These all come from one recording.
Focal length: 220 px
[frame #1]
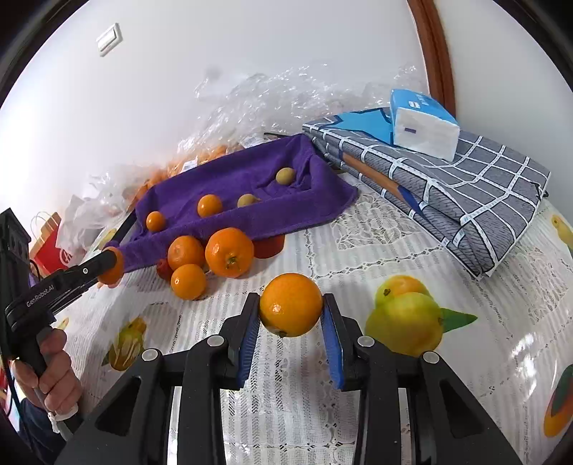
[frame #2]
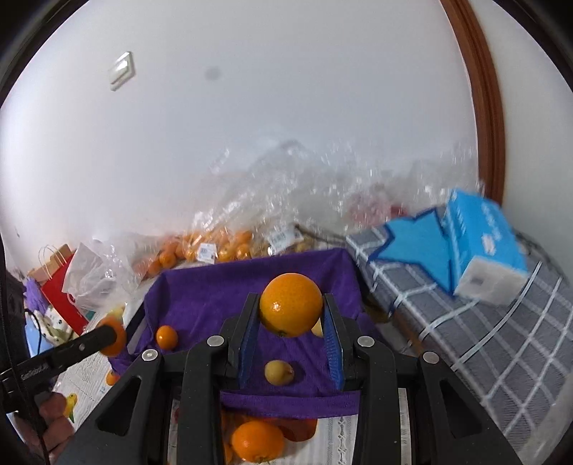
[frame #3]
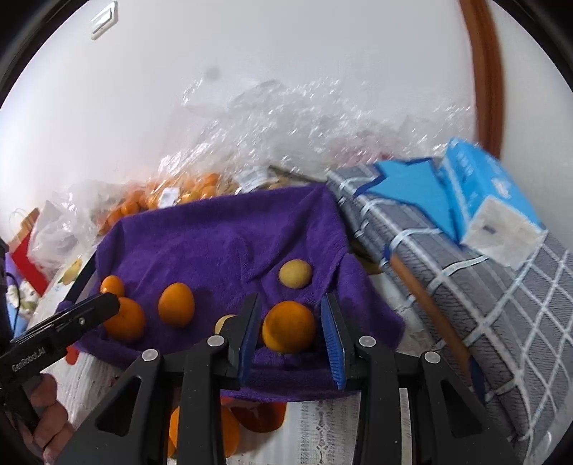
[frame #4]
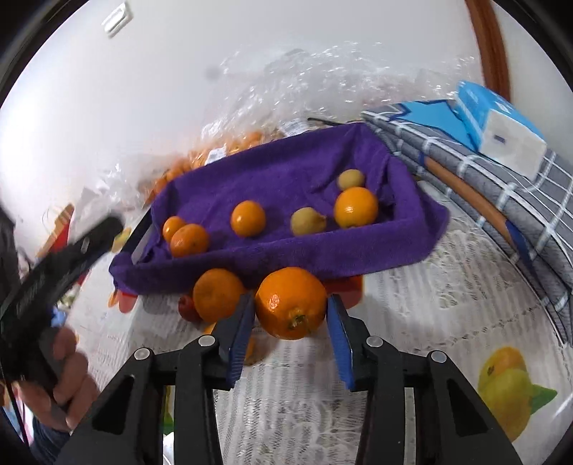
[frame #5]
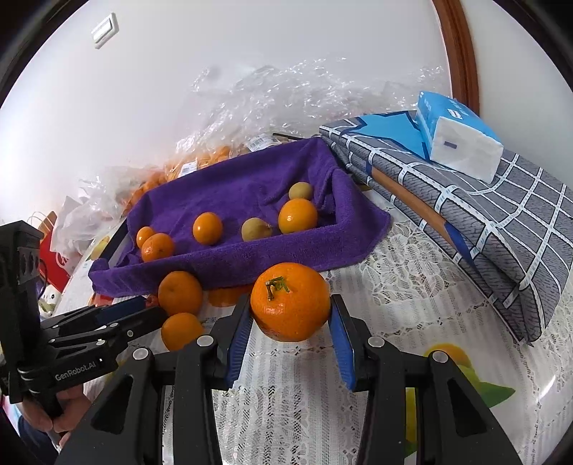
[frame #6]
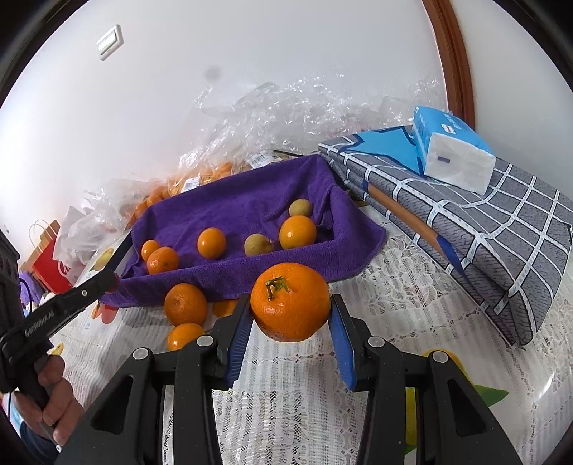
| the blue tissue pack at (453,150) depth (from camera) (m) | 0.17 |
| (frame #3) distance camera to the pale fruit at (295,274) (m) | 0.17 |
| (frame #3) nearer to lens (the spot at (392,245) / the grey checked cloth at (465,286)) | grey checked cloth at (465,286) |
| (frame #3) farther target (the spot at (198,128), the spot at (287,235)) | spot at (198,128) |
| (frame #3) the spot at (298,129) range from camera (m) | 0.33 |
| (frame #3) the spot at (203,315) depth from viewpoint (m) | 0.17 |
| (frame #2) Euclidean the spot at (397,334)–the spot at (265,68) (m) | 0.48 |
